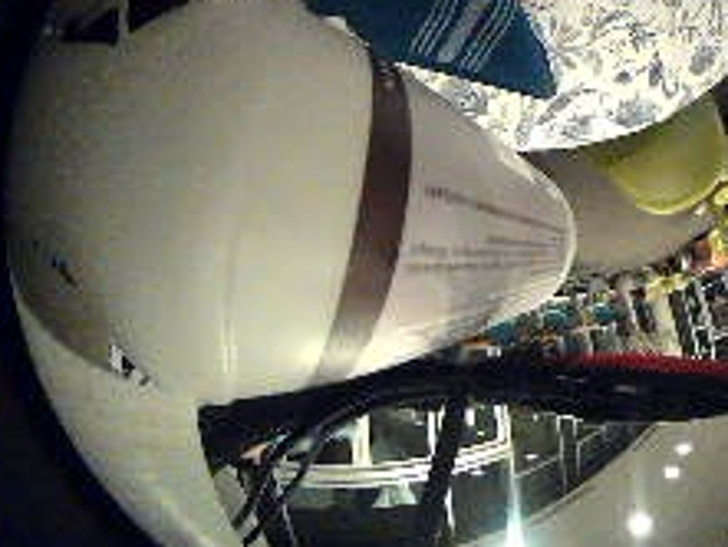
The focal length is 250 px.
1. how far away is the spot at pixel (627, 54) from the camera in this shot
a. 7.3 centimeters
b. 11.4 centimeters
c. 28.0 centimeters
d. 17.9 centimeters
b. 11.4 centimeters
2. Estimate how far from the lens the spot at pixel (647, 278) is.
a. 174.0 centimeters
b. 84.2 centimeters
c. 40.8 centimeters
a. 174.0 centimeters
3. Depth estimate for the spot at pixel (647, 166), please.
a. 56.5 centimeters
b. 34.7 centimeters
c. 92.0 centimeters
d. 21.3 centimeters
b. 34.7 centimeters
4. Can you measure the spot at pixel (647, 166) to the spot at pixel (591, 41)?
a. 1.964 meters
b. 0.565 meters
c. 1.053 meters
b. 0.565 meters
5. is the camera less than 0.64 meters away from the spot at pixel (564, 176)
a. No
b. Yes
a. No
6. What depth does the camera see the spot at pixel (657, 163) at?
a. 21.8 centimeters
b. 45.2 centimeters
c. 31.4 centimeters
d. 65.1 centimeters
c. 31.4 centimeters
